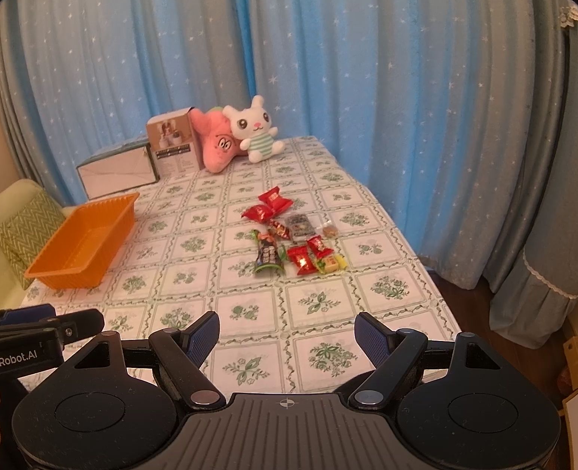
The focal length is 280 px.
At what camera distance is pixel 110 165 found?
71.3cm

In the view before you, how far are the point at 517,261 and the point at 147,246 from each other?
1.427m

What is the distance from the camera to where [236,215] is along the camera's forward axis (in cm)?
56.5

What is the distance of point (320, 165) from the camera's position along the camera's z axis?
71.1 centimetres

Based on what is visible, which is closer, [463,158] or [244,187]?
[244,187]

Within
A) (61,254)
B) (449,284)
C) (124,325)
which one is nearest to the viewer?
(124,325)

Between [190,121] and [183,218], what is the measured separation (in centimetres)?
32.3

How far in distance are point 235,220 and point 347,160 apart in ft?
2.130

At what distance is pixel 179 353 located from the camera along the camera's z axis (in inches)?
2.88

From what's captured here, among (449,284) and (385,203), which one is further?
(449,284)

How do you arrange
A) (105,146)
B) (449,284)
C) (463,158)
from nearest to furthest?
(463,158) < (105,146) < (449,284)

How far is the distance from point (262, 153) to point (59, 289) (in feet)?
2.034

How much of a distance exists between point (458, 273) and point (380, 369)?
55.97 inches

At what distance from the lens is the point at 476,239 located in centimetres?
106.9

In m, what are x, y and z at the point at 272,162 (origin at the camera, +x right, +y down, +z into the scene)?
(-0.046, -0.208, 0.778)

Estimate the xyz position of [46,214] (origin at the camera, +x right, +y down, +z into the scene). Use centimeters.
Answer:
(-125.2, -12.7, 104.1)

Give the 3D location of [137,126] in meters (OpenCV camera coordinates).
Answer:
(-0.639, -0.469, 1.001)

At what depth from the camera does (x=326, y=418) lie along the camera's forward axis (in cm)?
4.9

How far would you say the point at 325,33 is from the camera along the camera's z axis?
0.766 m

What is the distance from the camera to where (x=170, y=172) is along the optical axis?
2.580 ft

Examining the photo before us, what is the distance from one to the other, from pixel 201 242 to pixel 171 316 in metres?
0.172

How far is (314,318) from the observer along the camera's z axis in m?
0.346

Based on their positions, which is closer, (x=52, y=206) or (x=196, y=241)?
(x=196, y=241)
